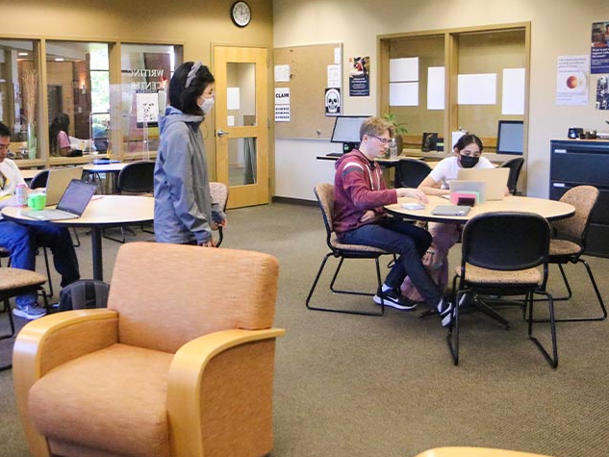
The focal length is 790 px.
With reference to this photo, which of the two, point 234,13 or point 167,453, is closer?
point 167,453

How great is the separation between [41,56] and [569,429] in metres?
6.84

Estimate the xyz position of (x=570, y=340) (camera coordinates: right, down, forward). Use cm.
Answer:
(158, 67, 486)

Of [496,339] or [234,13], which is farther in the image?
[234,13]

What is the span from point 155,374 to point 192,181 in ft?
3.66

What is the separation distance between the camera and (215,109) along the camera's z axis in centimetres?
1018

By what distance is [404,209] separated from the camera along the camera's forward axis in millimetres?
4919

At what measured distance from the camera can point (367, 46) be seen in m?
9.60

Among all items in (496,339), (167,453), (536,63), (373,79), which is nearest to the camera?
(167,453)

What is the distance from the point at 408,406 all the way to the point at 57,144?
612cm

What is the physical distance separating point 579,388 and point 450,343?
0.80m

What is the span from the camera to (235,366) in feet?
9.39

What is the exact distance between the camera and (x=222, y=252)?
10.1ft

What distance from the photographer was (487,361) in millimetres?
4480

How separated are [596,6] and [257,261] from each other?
585 centimetres

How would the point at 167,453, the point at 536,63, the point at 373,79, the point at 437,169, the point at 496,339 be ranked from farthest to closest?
1. the point at 373,79
2. the point at 536,63
3. the point at 437,169
4. the point at 496,339
5. the point at 167,453

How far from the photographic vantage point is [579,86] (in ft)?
25.5

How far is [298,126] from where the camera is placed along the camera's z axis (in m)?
10.5

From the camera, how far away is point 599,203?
7308 mm

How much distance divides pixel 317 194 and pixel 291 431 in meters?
2.12

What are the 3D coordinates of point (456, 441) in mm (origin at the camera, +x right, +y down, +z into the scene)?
(649, 912, 3452)

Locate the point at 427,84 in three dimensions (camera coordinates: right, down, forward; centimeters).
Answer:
(141, -166, 924)

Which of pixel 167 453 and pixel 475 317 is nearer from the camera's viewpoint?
pixel 167 453
